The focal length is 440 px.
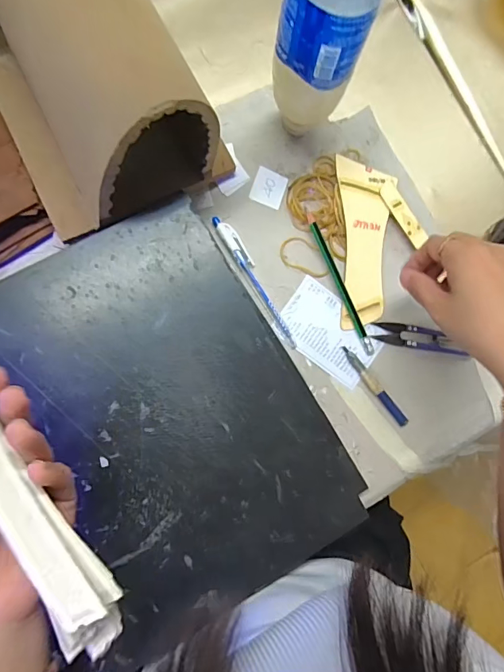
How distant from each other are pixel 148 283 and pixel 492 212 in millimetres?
344

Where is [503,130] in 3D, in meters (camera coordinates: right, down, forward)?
(0.267, -0.217, 0.470)

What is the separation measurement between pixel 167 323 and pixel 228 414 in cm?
8.6

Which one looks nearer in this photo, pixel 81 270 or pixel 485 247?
pixel 485 247

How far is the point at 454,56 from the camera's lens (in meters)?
0.469

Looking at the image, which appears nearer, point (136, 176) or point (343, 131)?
point (136, 176)

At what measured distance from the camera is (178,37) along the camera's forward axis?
428 millimetres

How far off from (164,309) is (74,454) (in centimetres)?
12.9

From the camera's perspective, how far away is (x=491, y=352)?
28.7 cm

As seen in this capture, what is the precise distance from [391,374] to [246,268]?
6.53 inches

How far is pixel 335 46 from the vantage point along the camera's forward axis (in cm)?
29.7

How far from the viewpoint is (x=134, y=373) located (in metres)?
0.346

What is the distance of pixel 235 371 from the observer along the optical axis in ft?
1.163

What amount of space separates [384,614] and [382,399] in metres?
0.208

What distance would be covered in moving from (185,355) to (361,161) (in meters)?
0.259

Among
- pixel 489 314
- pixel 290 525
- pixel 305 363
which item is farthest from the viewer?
pixel 305 363

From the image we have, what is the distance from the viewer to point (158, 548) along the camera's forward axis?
1.090 feet

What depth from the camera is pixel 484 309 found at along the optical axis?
288 millimetres

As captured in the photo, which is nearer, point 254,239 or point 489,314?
point 489,314

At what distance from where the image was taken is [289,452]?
0.351 meters

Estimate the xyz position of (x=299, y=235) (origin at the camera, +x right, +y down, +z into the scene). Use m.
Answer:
(0.045, -0.094, 0.419)

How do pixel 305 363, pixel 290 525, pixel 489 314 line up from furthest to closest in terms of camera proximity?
pixel 305 363
pixel 290 525
pixel 489 314

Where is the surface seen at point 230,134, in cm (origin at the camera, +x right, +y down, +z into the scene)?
(-2.0, -19.2, 42.3)
